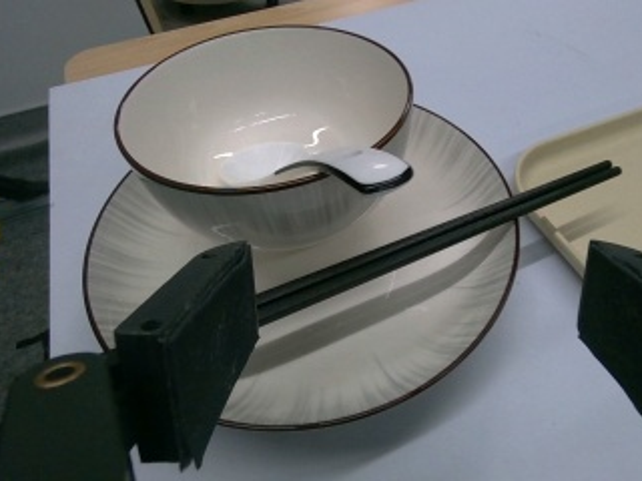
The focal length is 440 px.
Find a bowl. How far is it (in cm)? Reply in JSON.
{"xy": [271, 93], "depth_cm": 21.4}
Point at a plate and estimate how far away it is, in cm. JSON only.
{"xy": [362, 349], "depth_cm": 17.4}
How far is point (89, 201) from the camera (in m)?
0.238
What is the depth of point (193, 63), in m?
0.197
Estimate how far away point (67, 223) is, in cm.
22.8
